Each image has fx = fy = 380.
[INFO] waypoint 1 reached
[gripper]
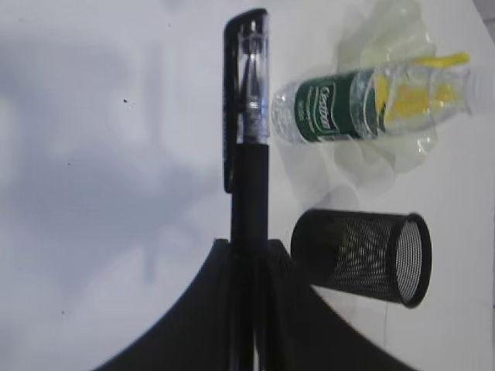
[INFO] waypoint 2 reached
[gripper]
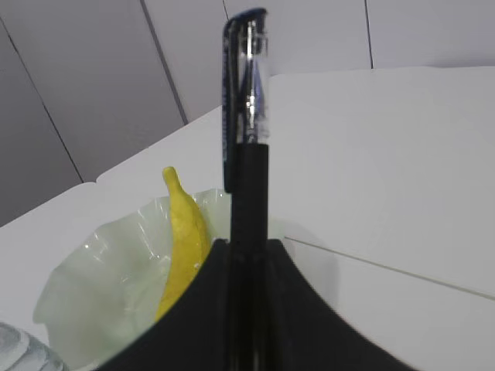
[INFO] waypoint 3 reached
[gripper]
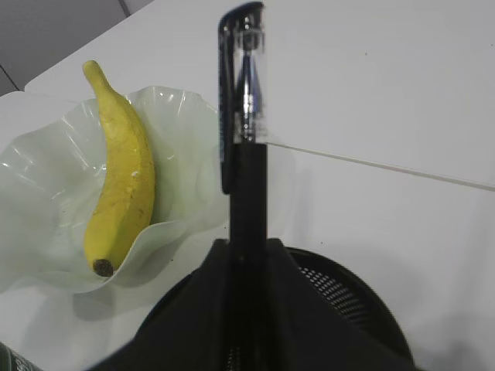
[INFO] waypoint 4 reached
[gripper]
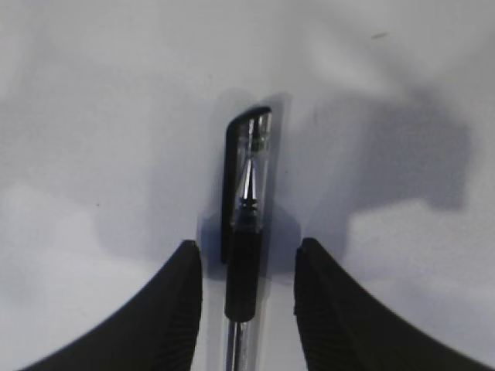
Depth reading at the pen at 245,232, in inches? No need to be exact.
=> From the lens, the pen at 245,232 is about 5 inches away.
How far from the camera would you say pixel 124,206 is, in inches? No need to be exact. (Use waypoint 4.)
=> Along the camera's viewing axis, pixel 124,206 is 5 inches out.
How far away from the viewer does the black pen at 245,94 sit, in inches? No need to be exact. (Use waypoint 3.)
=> The image puts the black pen at 245,94 at a depth of 4 inches.
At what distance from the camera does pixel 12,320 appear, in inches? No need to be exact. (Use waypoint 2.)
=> The camera depth at pixel 12,320 is 16 inches.
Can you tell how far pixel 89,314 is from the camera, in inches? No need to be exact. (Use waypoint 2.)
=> The camera is separated from pixel 89,314 by 14 inches.
